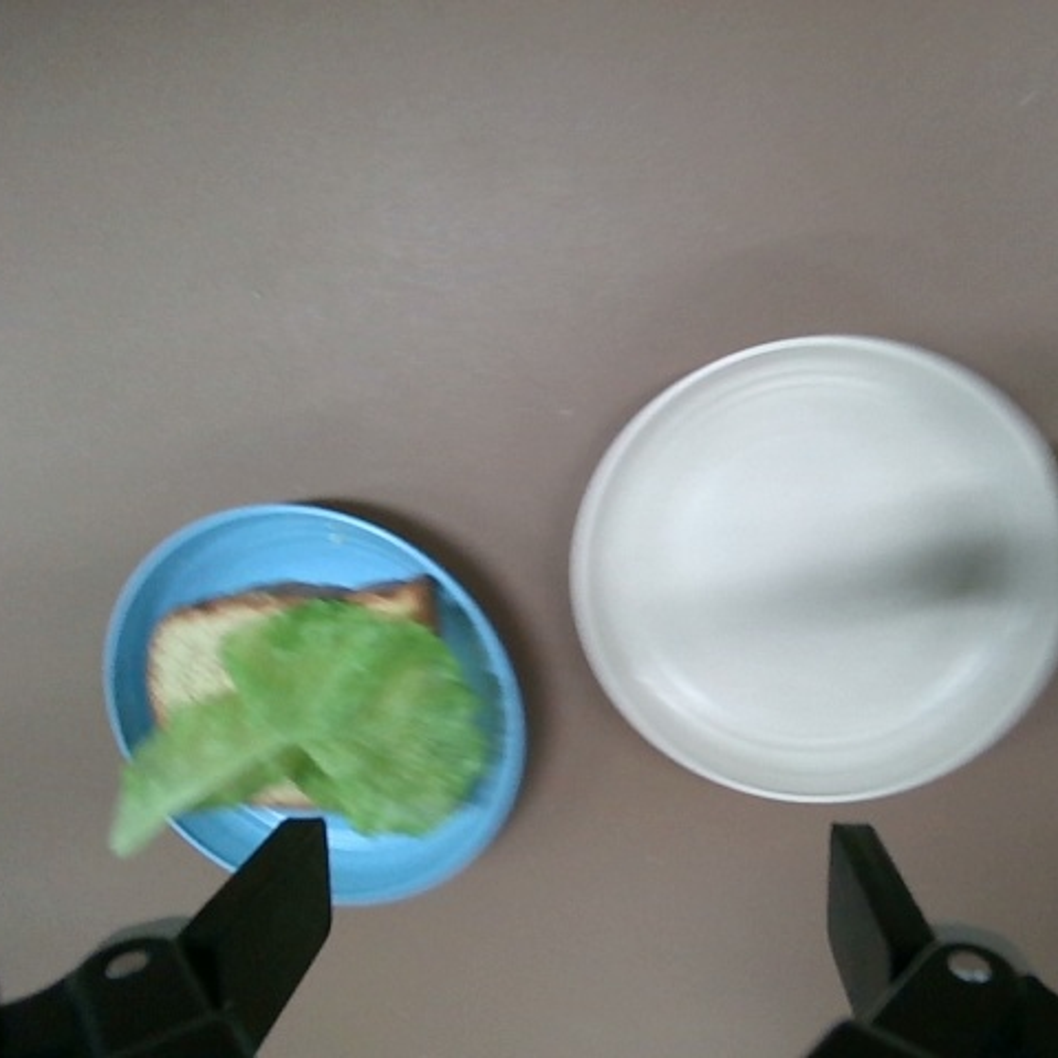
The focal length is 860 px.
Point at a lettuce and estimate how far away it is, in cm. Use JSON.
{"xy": [353, 704], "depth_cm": 36.8}
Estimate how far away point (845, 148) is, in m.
0.33
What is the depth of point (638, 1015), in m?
0.45
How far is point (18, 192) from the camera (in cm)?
37.3
